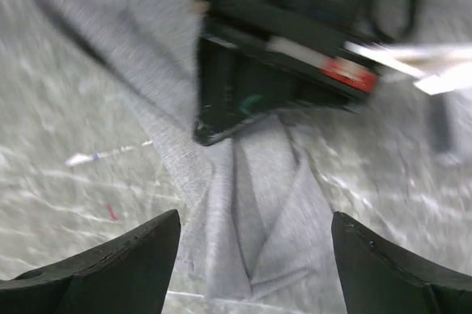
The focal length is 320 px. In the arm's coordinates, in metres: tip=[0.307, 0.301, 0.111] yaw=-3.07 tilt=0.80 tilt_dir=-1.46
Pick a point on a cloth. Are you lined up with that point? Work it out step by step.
Cloth: at (256, 231)
Where the gripper would land if lowered vertically: (265, 194)
Offset right in the picture ~ -0.007 m
Offset up in the picture ~ -0.029 m
Picture right, in the arm's axes = (cos(yaw), sin(yaw)) = (cos(-3.07), sin(-3.07)) = (-0.997, -0.072)
Picture up, in the arm's axes = (-sin(yaw), cos(yaw)) = (0.072, -0.997)
Move = offset right * picture right + offset up * picture up = -0.007 * (-0.997, -0.072) + (-0.029) * (0.072, -0.997) = (0.005, 0.029) m
New position = tip + move = (0.307, 0.301) + (0.005, 0.029) = (0.312, 0.330) m
Length of the move = sqrt(0.005**2 + 0.029**2) = 0.029 m
Lined up (within 0.02 m)? 0.029 >= 0.02, so no
